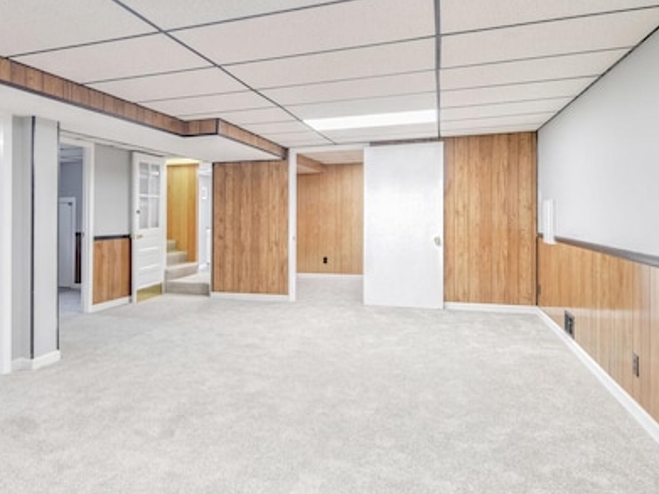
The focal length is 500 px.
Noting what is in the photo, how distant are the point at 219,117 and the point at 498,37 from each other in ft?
9.09

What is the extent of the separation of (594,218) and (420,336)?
6.23 ft

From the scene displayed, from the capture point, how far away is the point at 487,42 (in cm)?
299

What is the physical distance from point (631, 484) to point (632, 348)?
3.75ft

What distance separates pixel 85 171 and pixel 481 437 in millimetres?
5681

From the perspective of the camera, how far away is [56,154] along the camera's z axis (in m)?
3.99

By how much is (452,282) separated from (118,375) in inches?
178

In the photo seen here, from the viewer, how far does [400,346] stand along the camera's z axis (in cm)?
486

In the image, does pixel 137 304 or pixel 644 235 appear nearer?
pixel 644 235

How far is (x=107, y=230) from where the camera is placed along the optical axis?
6.60m

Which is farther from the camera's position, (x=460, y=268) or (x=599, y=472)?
(x=460, y=268)

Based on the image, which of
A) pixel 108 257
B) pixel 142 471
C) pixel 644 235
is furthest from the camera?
pixel 108 257

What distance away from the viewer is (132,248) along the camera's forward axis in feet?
23.0

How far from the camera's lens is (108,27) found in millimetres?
2391

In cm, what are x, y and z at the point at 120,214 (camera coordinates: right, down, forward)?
(-303, -46, 690)

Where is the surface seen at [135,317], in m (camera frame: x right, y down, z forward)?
(-2.37, 0.87, 5.88)

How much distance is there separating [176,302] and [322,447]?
15.9 feet

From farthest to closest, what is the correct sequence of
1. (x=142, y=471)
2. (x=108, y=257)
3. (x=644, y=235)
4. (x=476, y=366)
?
1. (x=108, y=257)
2. (x=476, y=366)
3. (x=644, y=235)
4. (x=142, y=471)

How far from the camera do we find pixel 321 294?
7.95 m

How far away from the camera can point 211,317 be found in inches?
235

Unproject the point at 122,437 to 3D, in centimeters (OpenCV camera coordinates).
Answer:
(-114, 104, 264)

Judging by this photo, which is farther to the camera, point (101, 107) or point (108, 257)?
point (108, 257)

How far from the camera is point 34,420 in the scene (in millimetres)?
2797
